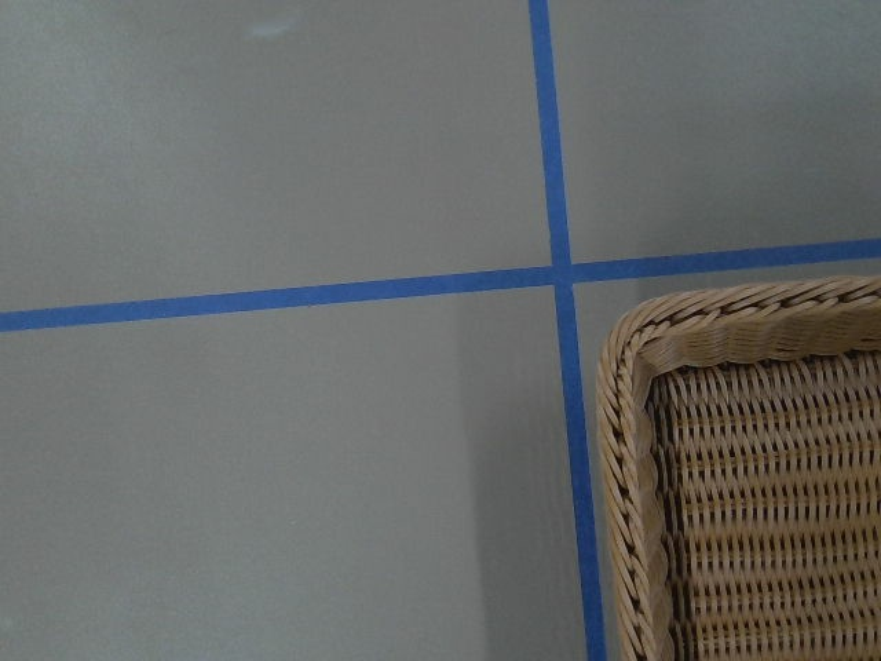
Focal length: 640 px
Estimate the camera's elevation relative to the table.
Around 335 mm.

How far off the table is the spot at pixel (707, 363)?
Around 21 mm.

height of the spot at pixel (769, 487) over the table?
Around 19 mm.

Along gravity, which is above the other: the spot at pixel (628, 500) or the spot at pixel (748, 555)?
The spot at pixel (628, 500).

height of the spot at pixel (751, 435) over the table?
Around 20 mm.

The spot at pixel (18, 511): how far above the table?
Around 0 mm.

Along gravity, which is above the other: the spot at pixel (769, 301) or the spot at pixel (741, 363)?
The spot at pixel (769, 301).

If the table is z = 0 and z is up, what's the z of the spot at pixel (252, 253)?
Around 0 mm.

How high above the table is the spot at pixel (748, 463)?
Around 20 mm.

